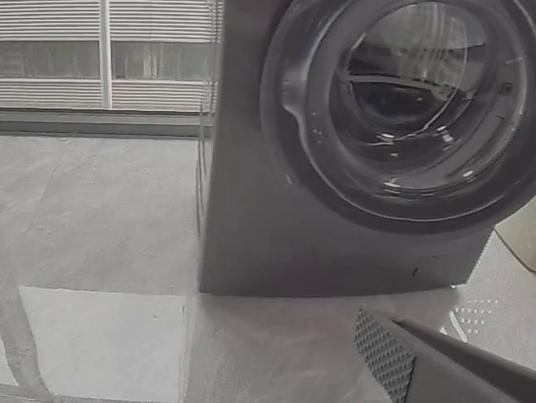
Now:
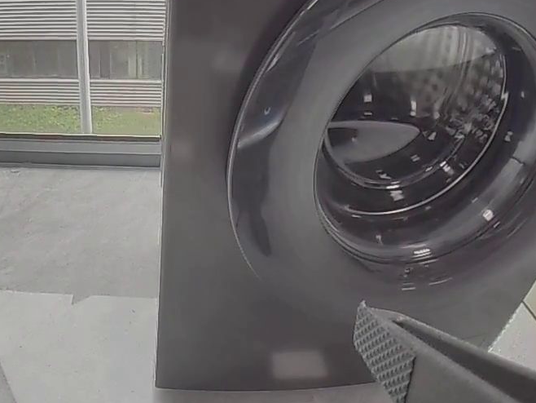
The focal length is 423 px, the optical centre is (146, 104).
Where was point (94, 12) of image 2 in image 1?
[136, 1]
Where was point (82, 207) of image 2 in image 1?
[126, 166]
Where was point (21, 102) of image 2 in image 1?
[70, 79]
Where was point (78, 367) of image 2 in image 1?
[134, 281]
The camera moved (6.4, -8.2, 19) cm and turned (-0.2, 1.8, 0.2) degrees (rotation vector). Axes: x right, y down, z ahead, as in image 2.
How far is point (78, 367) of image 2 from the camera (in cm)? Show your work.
Match in image 1: (134, 281)
Lens distortion: too large to triangulate
Depth ≈ 63.0 cm
